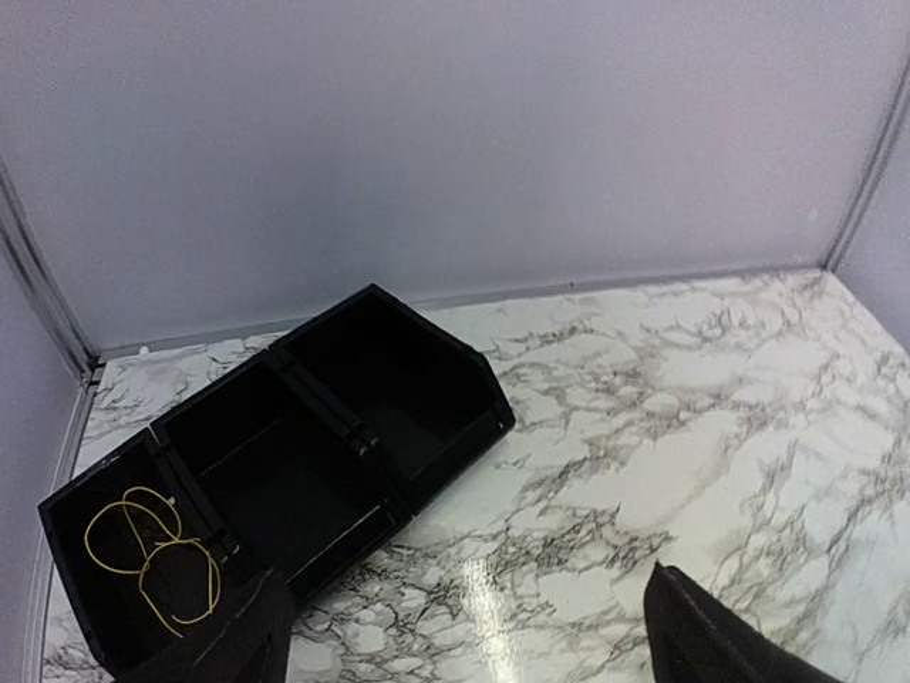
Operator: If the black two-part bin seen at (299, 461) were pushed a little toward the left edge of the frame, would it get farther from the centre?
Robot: yes
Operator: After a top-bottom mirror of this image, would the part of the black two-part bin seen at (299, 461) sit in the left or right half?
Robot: left
